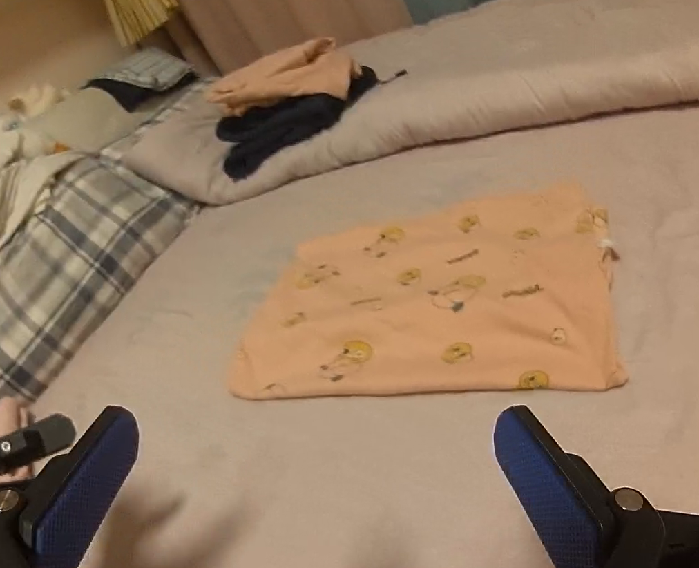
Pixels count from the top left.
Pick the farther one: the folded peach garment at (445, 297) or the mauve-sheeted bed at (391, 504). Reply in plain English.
the folded peach garment
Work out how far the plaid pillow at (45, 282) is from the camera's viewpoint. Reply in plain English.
The depth is 65.0 cm.
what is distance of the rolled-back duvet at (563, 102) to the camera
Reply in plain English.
Roughly 48.4 cm from the viewpoint.
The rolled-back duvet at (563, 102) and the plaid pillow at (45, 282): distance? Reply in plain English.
The distance is about 91.0 cm.
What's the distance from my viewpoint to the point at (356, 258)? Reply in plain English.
About 48.9 cm from the camera.
